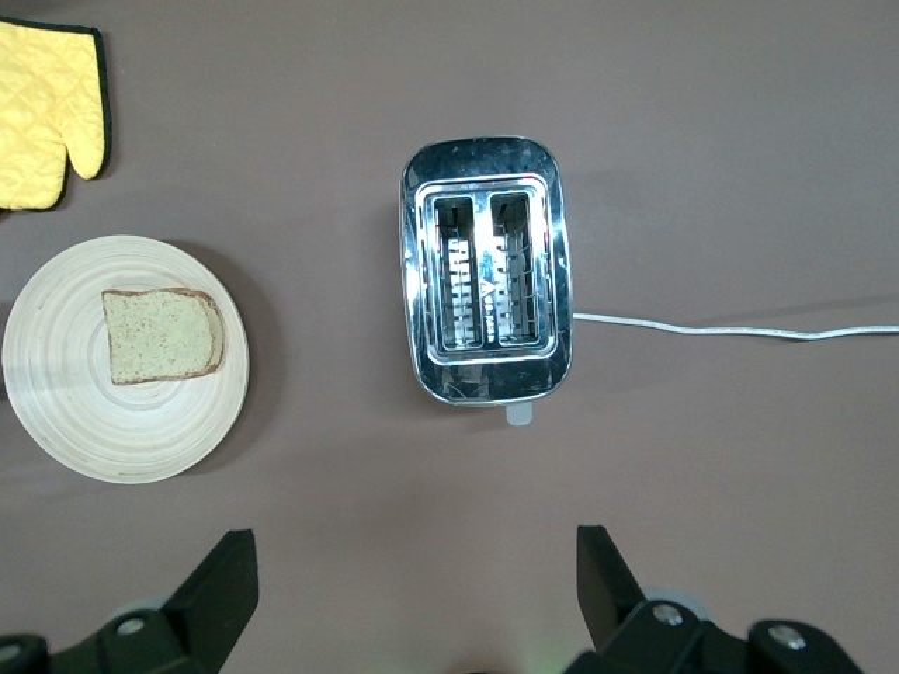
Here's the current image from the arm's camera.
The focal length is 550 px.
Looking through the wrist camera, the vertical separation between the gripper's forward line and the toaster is 9.4 cm up.
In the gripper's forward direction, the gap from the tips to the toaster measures 35.5 cm.
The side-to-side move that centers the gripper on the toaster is 4.4 cm to the right.
